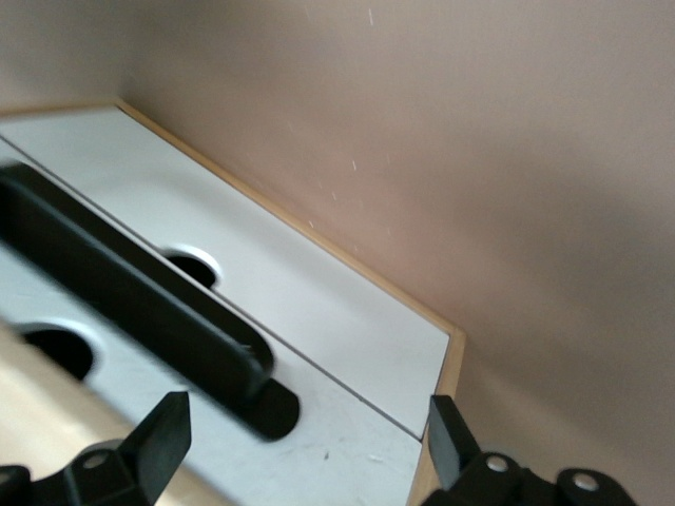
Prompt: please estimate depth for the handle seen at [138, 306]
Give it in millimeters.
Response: 209 mm.

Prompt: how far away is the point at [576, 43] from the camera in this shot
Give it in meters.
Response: 0.210 m.

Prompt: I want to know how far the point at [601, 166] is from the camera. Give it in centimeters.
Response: 22.8 cm.

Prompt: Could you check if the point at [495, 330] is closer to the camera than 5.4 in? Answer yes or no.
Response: No.

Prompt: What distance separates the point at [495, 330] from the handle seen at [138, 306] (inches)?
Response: 9.2 in.

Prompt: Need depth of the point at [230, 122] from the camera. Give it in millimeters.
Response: 307 mm.

